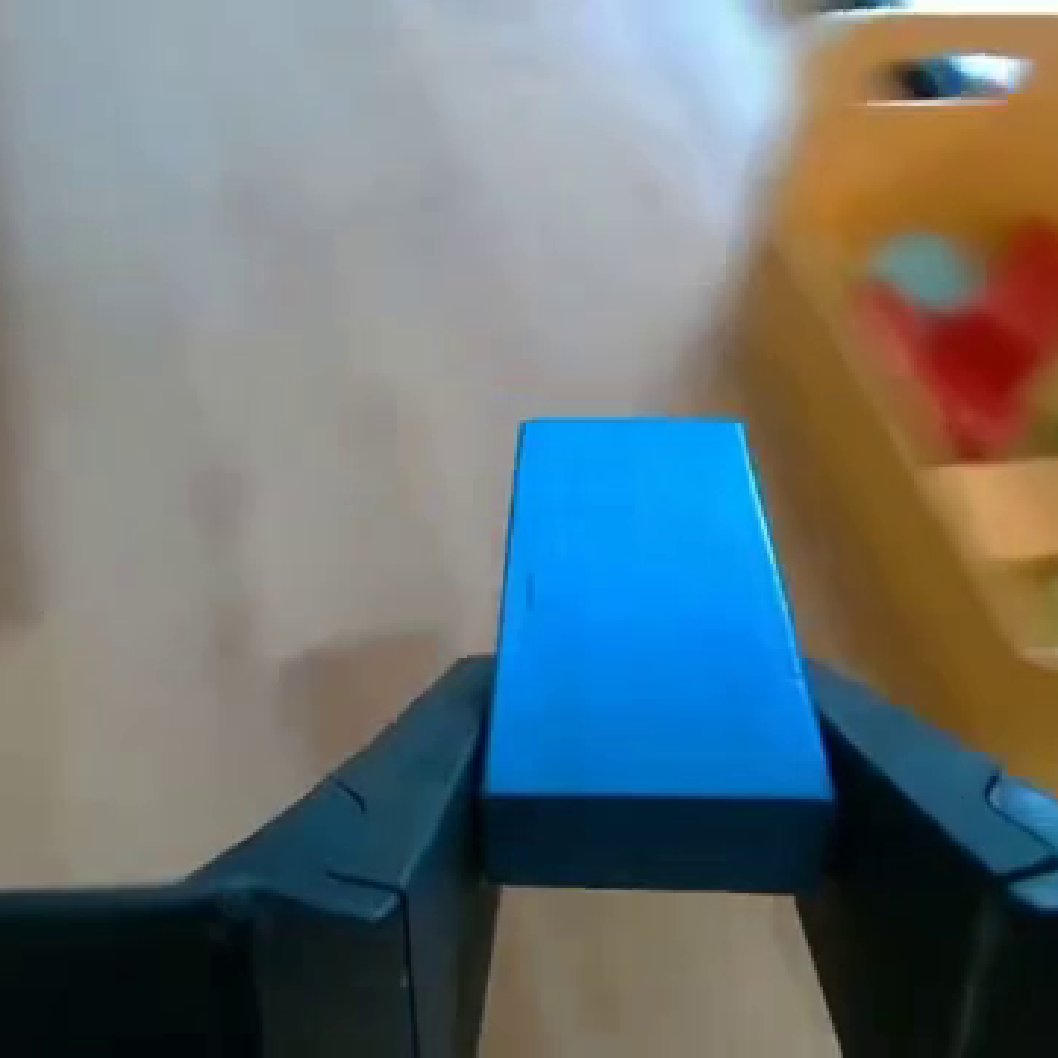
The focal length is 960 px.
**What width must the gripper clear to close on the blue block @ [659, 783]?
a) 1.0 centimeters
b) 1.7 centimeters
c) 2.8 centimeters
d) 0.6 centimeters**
c

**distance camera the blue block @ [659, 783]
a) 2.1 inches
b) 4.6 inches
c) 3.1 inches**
c

